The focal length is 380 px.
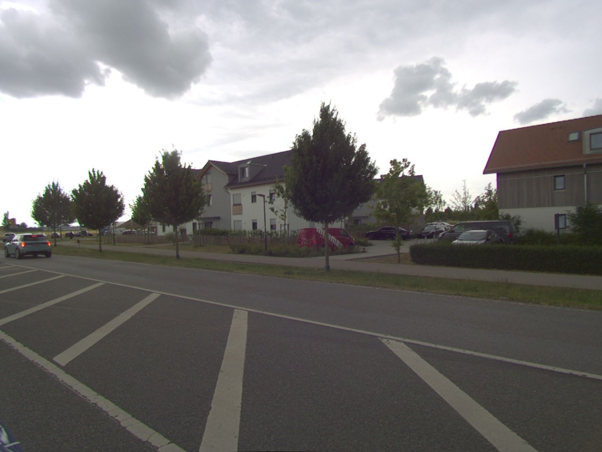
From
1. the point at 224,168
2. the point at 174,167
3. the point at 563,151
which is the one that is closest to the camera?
the point at 174,167

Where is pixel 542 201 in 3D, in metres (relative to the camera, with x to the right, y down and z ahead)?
(18.36, -1.84, 29.77)

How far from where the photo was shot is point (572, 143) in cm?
2997

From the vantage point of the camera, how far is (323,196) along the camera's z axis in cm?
1497

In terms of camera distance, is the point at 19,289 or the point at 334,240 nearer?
the point at 19,289

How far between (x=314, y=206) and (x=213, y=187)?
1220 inches

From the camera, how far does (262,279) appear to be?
11.5 meters

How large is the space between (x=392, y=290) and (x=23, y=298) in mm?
8582

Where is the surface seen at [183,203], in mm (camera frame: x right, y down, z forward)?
(-7271, -1323, 22694)

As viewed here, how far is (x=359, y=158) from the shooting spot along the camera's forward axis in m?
15.5

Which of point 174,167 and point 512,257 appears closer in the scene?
point 512,257

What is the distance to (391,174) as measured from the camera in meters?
21.4

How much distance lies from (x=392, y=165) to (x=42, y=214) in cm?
3614

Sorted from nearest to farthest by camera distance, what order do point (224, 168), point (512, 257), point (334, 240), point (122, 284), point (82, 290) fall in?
point (82, 290)
point (122, 284)
point (512, 257)
point (334, 240)
point (224, 168)

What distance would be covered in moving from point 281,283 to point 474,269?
10.6 meters

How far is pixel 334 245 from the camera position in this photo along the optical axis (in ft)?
89.6

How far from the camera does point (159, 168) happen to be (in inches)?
918

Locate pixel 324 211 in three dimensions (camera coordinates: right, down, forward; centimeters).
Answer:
(90, -56, 1522)

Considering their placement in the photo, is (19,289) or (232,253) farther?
(232,253)

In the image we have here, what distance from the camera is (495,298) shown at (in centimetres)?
872

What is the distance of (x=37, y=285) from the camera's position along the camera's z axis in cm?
1035

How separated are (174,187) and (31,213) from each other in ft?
84.5

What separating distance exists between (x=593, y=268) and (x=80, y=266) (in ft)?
71.1
